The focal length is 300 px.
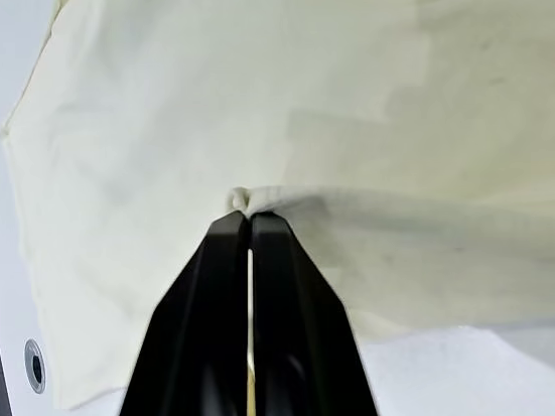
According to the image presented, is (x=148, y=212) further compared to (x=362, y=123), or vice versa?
(x=148, y=212)

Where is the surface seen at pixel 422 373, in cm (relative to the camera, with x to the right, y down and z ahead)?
(5.1, 5.8, 10.7)

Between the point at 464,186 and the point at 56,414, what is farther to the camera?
the point at 56,414

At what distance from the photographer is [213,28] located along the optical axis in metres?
0.166

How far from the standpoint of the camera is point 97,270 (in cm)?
24.7

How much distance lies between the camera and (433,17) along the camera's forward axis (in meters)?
0.104

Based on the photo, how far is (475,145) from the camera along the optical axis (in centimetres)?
9.6

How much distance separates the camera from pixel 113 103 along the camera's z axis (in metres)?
0.218

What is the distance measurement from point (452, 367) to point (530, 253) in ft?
0.158

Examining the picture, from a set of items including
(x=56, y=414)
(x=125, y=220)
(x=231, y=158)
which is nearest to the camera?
(x=231, y=158)

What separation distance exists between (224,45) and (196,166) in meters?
0.066

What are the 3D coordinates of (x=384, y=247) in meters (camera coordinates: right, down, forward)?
(0.036, 0.013, 0.103)

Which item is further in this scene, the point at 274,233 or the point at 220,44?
the point at 220,44

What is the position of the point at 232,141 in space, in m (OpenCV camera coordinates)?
(-0.023, -0.033, 0.153)

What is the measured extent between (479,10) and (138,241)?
219 millimetres

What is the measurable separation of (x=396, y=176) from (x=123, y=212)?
7.66 inches

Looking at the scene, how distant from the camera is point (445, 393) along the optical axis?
0.112 m

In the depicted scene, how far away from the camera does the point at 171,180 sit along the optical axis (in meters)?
0.190

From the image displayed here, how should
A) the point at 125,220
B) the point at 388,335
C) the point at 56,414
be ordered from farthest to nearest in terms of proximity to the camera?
the point at 56,414, the point at 125,220, the point at 388,335

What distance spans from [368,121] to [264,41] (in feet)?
0.225

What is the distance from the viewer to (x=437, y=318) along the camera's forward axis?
0.102 m

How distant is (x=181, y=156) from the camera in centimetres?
18.2

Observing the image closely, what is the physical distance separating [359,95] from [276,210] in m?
0.054
